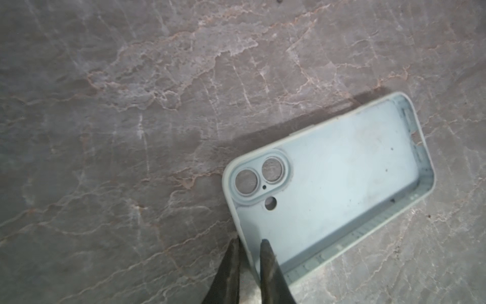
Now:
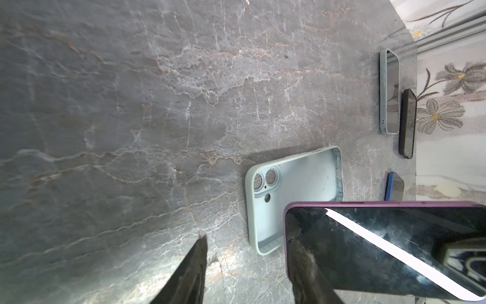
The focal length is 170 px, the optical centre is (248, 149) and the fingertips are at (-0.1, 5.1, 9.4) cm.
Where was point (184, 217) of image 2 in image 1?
[163, 266]
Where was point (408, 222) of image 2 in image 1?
out of view
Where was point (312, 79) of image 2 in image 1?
[336, 16]
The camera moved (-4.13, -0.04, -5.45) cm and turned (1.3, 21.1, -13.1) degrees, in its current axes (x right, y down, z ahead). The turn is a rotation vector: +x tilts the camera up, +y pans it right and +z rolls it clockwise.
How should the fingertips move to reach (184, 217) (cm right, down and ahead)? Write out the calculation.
Match in image 1: (163, 266)
Lens distortion: small
Corrected for the turn = (163, 266) rotated by (-1.3, -21.1, 13.1) degrees = (18, 277)
Shift in x = 18 - 184 = -166 px
Pixels from centre = 18 - 248 = -230 px
Depth = (focal length * move right - pixels from centre * move ahead) / shift = (170 * (-4.13) - (-230) * (-5.45)) / (-166) = (-702.1 - 1253.5) / (-166) = -1955.6 / (-166) = 11.8 cm
Right of the camera: about -4.4 cm
Down from the camera: about 4.4 cm
From the fingertips = (right, down, depth) - fingertips = (-4.4, 4.4, 11.8) - (-0.1, 5.1, 9.4) = (-4.3, -0.7, 2.4) cm
Between the fingers? no
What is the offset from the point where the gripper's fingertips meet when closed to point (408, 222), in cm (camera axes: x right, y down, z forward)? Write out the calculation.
Match in image 1: out of view, so can't triangulate
Depth: about 12.8 cm
Right of the camera: about 12.1 cm
Down from the camera: about 5.1 cm
From the fingertips = (right, down, depth) - fingertips = (12.1, 5.1, 12.8) - (-0.1, 5.1, 9.4) = (12.2, 0.0, 3.4) cm
Between the fingers? no
